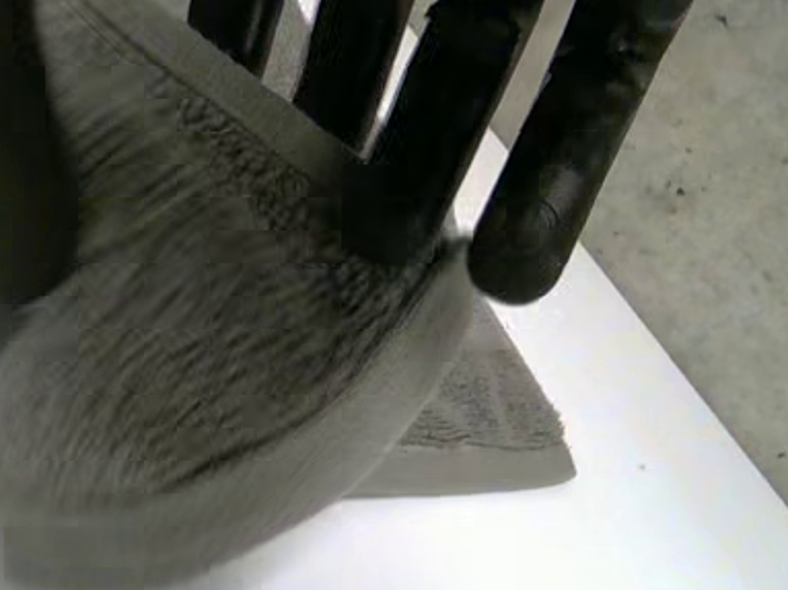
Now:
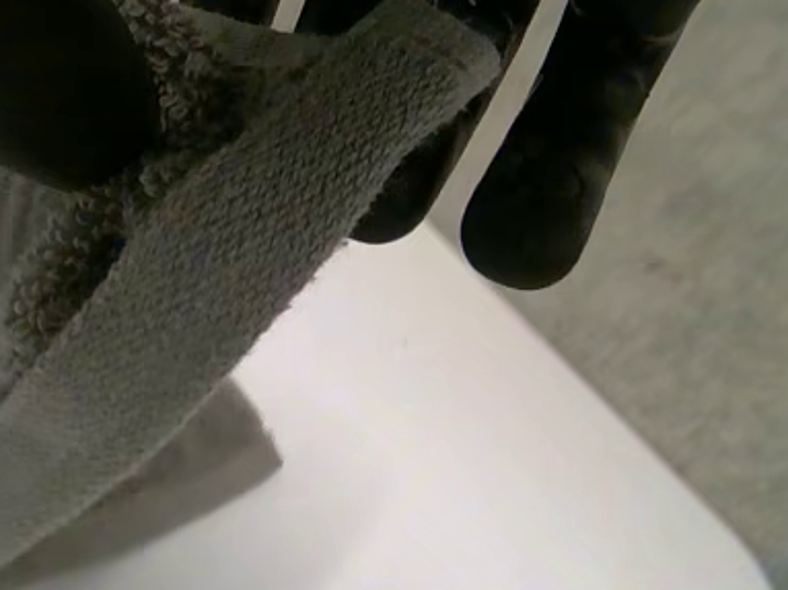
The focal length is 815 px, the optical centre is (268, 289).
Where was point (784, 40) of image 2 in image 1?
out of view
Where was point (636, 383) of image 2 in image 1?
out of view
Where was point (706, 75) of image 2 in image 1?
out of view
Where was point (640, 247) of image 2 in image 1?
out of view
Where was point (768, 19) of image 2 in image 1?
out of view
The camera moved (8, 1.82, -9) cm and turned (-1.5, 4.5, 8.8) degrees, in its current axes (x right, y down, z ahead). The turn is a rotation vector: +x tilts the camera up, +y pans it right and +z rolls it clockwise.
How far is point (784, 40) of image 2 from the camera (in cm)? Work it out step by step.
Same point in image 1: out of view, so can't triangulate
Depth by eye ≈ 54.9 cm
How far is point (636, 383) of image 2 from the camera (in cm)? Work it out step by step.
Same point in image 1: out of view, so can't triangulate
Depth by eye ≈ 65.0 cm
